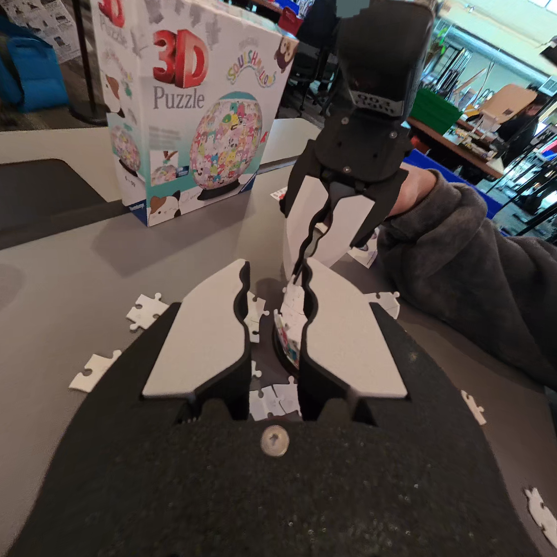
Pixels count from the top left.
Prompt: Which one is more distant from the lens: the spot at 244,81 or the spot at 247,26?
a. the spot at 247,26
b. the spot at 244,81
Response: b

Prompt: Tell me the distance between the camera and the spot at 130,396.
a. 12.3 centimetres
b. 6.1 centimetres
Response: b

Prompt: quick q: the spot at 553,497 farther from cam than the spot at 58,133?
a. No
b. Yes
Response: a

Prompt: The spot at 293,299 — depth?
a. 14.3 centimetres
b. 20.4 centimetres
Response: b

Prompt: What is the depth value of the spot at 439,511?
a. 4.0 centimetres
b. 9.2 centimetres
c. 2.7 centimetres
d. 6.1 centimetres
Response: a

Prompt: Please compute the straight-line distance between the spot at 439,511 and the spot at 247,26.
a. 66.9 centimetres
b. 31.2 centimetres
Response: b

